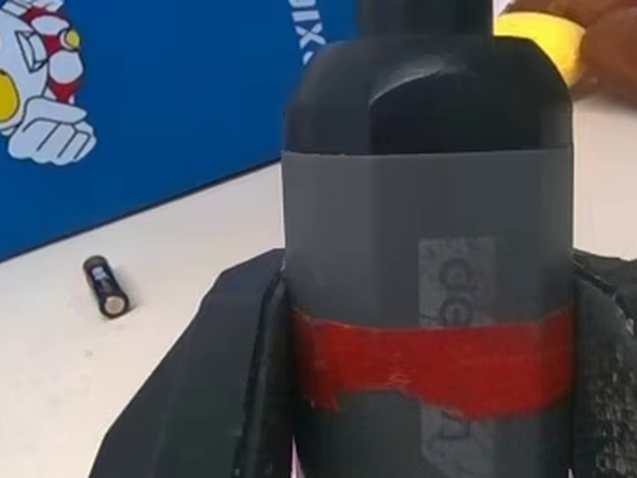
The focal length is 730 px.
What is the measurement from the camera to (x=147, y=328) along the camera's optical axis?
32.4 centimetres

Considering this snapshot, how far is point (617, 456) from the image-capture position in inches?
2.84

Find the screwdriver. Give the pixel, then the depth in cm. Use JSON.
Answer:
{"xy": [428, 314], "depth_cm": 7.6}

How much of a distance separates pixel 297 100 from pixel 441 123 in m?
0.018

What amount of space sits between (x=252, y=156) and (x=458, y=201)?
384 mm

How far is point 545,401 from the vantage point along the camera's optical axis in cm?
8.0

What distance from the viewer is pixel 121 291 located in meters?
0.337

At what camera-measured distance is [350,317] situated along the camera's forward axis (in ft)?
0.261

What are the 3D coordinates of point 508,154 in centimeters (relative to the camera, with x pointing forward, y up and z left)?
(7.6, 0.9, -2.0)

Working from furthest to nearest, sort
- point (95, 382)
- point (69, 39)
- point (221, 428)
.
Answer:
point (69, 39) > point (95, 382) > point (221, 428)

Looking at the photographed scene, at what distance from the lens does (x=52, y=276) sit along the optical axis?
1.268 ft

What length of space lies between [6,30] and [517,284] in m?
0.359

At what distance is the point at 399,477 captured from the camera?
0.263ft

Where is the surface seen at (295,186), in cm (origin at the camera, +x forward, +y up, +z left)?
(8.4, 0.6, 0.3)

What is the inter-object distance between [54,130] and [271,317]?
0.351 metres

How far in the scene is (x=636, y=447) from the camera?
6.8 cm

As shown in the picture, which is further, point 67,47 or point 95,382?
point 67,47

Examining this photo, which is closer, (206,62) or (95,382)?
(95,382)
